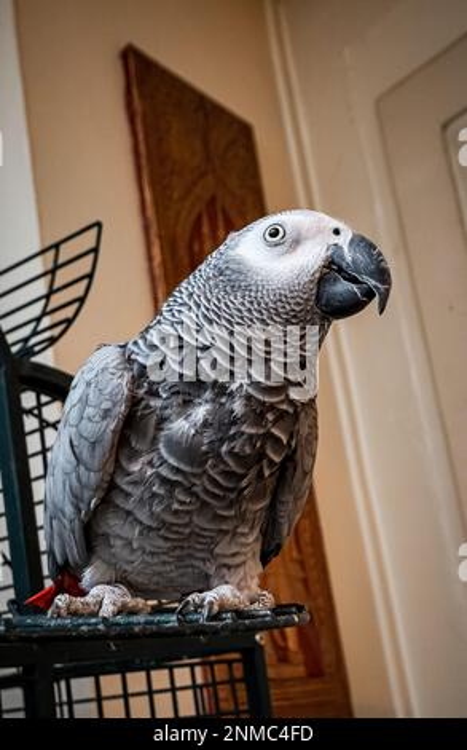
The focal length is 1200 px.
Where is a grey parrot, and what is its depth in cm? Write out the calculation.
Location: (207, 431)
Edges: (90, 613), (325, 217)
Size in the image = √((325 - 90)² + (613 - 217)²) = 460 px
Actual size ≈ 24.0 cm
Depth = focal length · actual size / size in the image = 1200 · 24.0 / 460 = 62.6 cm
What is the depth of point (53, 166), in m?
0.903
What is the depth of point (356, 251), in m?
0.613
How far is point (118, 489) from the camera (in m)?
0.628
